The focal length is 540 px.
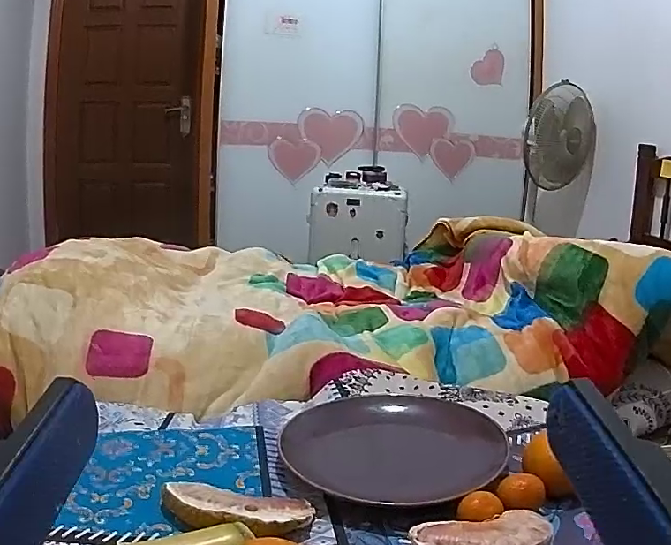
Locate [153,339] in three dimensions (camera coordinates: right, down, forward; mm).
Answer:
(-257, 98, 735)

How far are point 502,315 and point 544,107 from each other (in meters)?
1.20

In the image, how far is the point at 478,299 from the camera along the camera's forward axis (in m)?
1.10

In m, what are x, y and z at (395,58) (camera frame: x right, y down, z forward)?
(0.269, -0.928, 2.231)

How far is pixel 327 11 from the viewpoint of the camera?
2.14 metres

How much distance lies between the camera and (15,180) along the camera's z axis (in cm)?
240.9

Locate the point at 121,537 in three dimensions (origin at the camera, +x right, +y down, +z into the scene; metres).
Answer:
(-0.146, 0.187, 0.323)

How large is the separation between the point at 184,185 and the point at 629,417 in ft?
8.01

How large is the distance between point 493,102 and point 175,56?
162.7 cm

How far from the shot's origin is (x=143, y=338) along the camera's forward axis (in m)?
0.73

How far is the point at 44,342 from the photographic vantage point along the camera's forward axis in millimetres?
714

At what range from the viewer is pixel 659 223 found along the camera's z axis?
5.435 ft

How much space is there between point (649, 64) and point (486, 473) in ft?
6.06

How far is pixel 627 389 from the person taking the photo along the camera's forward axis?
0.79 metres

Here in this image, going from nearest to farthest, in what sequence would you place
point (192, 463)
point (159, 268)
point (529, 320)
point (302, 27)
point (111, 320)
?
point (192, 463), point (111, 320), point (529, 320), point (159, 268), point (302, 27)

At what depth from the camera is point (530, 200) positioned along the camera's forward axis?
7.671 ft

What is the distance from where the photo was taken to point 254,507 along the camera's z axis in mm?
348

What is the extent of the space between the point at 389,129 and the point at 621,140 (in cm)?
99.4

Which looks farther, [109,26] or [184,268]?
[109,26]

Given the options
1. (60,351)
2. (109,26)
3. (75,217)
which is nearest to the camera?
(60,351)

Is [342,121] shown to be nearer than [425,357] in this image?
No

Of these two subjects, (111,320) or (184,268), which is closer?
(111,320)

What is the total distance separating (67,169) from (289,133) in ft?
4.25
